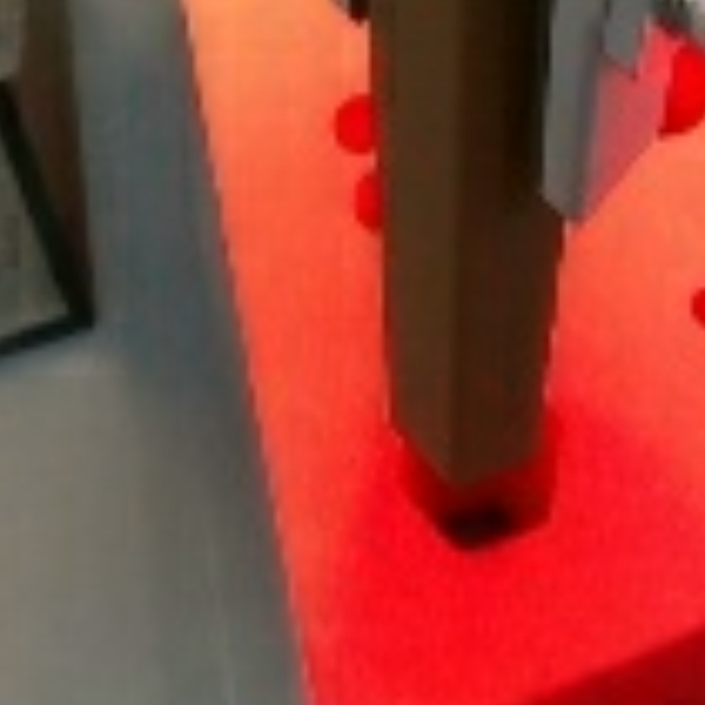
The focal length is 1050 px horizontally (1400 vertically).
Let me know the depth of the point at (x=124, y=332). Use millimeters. About 305 mm
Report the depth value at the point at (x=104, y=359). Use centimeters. About 30.2 cm
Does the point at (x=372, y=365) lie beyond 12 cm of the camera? Yes
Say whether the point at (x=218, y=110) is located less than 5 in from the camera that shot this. No
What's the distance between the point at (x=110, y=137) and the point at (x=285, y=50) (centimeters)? About 8.5 cm
